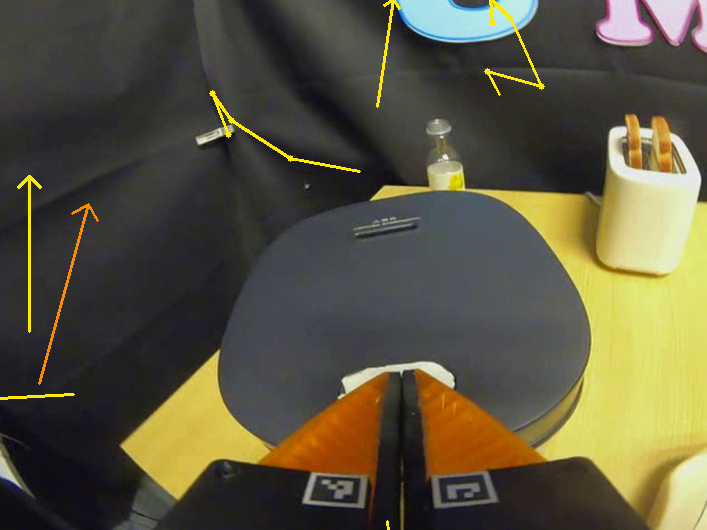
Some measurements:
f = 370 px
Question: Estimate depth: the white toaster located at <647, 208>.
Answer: 0.318 m.

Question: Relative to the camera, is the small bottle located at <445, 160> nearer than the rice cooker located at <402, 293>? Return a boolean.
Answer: False

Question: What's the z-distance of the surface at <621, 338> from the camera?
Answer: 0.315 m.

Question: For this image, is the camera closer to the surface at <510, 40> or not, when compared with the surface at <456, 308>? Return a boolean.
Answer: False

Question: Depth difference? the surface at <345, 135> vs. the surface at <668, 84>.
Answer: 0.398 m.

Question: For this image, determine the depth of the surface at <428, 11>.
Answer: 0.522 m.

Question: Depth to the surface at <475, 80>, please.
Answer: 0.581 m.

